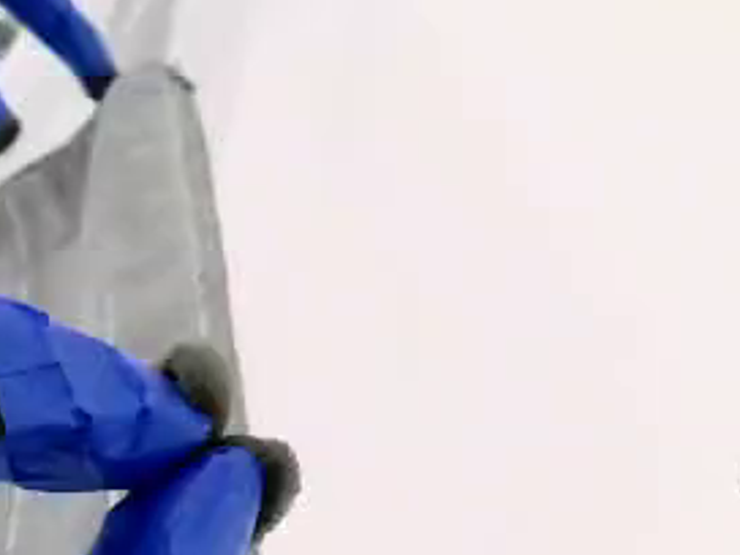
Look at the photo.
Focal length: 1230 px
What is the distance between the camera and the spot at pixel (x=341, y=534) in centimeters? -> 23.4
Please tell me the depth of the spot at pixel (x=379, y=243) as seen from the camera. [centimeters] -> 27.9
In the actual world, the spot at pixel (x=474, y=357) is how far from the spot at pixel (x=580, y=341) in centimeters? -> 2.6
